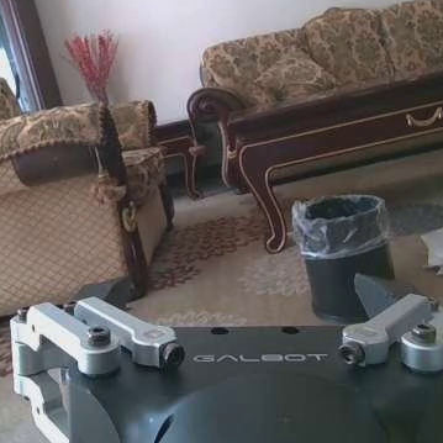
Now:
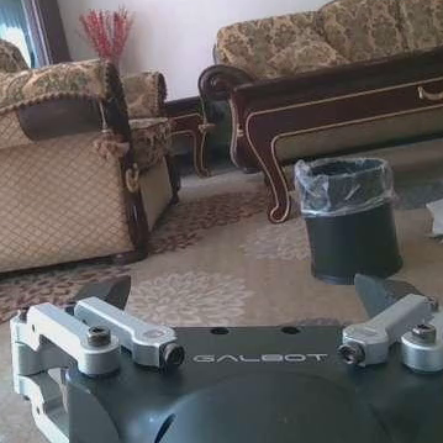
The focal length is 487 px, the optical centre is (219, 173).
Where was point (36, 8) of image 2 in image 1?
[21, 35]
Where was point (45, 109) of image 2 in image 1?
[40, 156]
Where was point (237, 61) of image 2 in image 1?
[224, 82]
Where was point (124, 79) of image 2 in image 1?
[114, 111]
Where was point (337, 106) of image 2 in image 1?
[328, 136]
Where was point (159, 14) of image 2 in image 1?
[144, 35]
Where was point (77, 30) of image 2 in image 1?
[62, 54]
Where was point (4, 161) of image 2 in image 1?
[0, 206]
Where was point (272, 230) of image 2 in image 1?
[269, 261]
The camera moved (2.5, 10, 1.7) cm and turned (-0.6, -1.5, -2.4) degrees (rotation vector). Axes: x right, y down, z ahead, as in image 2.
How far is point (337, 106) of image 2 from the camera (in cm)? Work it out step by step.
Match in image 1: (328, 136)
Lens distortion: small
With the camera's turn undone = (328, 136) rotated by (0.6, 1.5, 2.4) degrees = (343, 136)
Parallax in y = 136 - 106 = 30 px
Pixels from centre = 136 - 173 = -37 px
Depth = (focal length · move down - pixels from centre · move ahead) / parallax = (487 · 10 - (-37) · 1.7) / 30 = (4870 - (-62.9)) / 30 = 4932.9 / 30 = 164.4 cm
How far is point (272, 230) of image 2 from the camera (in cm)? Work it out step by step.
Match in image 1: (269, 261)
Lens distortion: small
With the camera's turn undone = (269, 261) rotated by (0.6, 1.5, 2.4) degrees = (278, 258)
Parallax in y = 258 - 230 = 28 px
Pixels from centre = 258 - 173 = 85 px
Depth = (focal length · move down - pixels from centre · move ahead) / parallax = (487 · 10 - 85 · 1.7) / 28 = (4870 - 144.5) / 28 = 4725.5 / 28 = 168.8 cm
